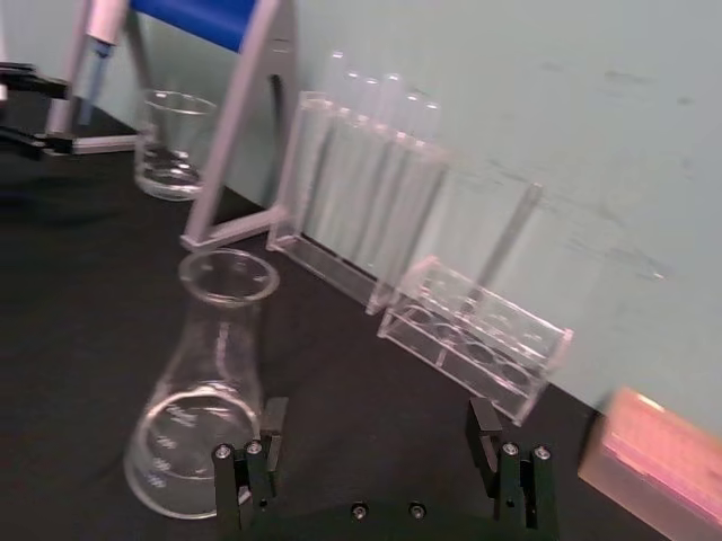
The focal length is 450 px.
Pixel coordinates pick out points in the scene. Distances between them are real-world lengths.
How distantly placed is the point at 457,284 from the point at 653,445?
0.715ft

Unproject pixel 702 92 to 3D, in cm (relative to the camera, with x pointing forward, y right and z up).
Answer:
(33.2, 25.9, 13.4)

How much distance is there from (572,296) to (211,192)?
1.239ft

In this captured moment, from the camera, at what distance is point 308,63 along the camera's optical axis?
1.708 feet

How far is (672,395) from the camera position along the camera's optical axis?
40.4 centimetres

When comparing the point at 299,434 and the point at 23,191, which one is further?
the point at 23,191

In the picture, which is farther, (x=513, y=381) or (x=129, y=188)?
(x=129, y=188)

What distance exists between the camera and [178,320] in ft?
1.272

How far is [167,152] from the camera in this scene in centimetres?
53.9

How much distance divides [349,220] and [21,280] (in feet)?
1.086

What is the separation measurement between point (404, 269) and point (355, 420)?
0.678ft

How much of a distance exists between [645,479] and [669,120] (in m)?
0.279

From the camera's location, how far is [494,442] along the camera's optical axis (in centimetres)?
14.7

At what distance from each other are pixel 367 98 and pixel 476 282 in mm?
220

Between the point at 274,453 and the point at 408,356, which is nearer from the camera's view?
the point at 274,453

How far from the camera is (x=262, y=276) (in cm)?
22.2

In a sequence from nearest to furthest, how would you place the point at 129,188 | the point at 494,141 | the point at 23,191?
the point at 494,141 < the point at 23,191 < the point at 129,188

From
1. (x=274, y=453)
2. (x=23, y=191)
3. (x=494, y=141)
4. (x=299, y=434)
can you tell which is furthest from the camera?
(x=23, y=191)

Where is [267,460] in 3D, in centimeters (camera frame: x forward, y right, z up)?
(13.7, -2.8, -5.9)

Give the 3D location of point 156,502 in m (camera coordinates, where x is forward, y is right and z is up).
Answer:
(0.251, -0.115, -0.132)

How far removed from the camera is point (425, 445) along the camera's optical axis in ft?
1.139

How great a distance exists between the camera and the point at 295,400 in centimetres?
34.9

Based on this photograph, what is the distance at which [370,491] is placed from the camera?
0.985ft
